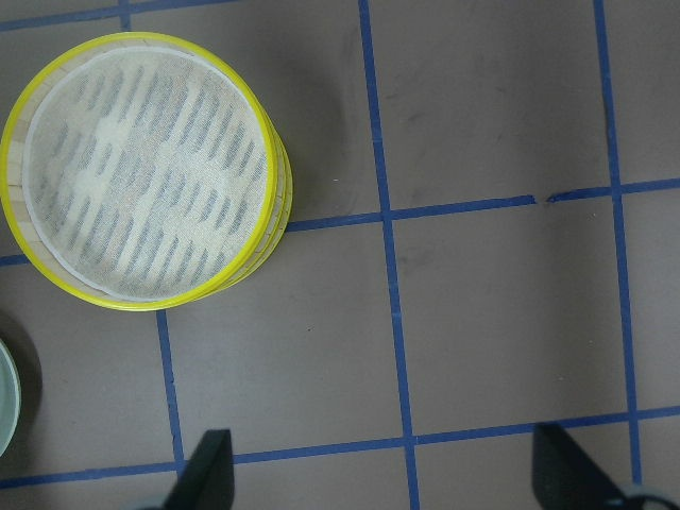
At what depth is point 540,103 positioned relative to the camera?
1.627 ft

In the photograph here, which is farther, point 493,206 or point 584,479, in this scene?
point 493,206

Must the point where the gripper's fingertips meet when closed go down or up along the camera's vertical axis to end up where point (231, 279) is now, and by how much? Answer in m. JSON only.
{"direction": "up", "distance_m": 0.036}

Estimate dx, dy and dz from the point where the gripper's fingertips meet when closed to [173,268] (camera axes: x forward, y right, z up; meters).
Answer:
(0.260, -0.158, 0.046)

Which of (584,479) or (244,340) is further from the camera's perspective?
(244,340)

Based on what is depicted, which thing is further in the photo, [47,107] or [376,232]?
[376,232]

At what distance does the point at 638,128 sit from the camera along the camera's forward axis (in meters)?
0.497

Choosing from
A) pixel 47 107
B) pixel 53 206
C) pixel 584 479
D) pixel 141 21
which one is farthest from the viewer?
pixel 141 21

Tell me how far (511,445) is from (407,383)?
0.130 meters

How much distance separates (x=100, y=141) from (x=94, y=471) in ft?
1.149

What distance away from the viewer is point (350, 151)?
500 mm

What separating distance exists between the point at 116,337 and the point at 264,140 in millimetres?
276

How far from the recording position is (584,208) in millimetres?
502

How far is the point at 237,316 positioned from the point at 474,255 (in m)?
0.253

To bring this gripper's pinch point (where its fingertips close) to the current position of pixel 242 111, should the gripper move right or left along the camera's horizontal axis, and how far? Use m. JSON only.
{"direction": "left", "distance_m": 0.095}

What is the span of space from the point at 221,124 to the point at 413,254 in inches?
8.93

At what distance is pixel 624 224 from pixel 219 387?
0.452 m

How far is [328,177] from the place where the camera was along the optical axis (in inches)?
19.74

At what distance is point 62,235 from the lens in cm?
41.9

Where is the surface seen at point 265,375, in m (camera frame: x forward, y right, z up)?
(0.514, -0.085, -0.130)

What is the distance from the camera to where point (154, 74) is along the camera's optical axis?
0.401m

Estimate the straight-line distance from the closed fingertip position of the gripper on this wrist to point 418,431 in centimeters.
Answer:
38.6

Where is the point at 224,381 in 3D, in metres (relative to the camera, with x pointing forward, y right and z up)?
(0.515, -0.128, -0.137)

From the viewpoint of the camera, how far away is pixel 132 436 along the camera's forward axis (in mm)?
519

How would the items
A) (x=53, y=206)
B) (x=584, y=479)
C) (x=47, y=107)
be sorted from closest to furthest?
(x=584, y=479) < (x=47, y=107) < (x=53, y=206)

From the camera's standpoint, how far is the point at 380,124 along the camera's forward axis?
1.634 ft

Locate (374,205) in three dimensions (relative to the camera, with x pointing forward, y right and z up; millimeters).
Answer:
(503, 29, 47)
